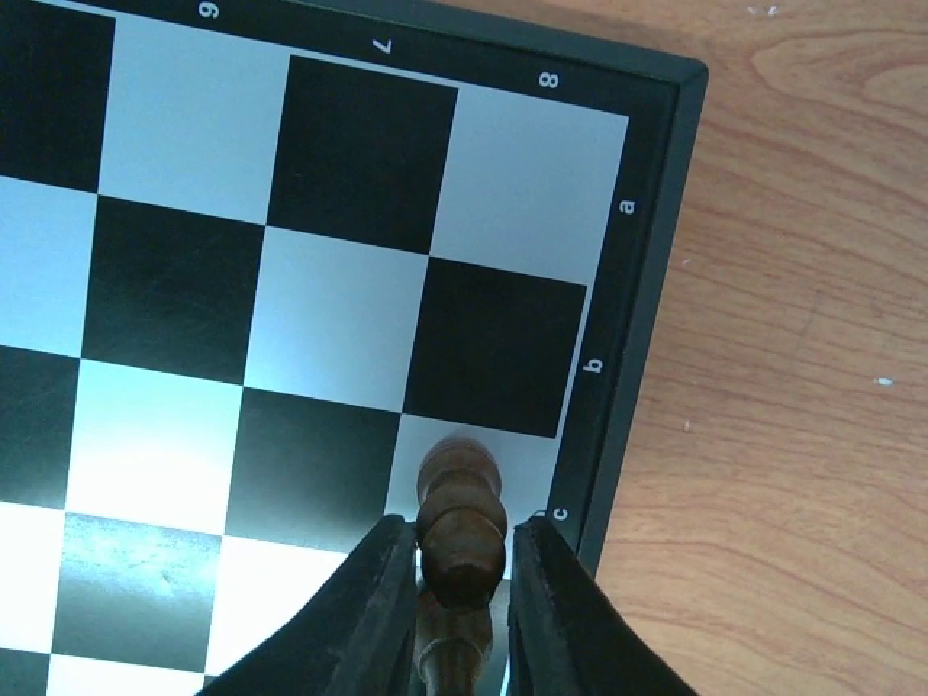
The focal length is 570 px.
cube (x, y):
No cube in view.
